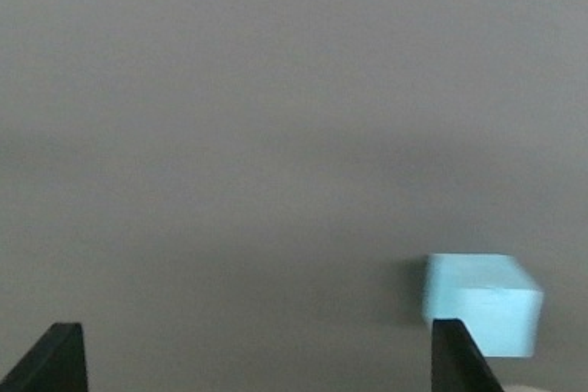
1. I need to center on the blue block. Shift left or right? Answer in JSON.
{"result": "right"}
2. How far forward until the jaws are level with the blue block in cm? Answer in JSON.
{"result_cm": 24.3}
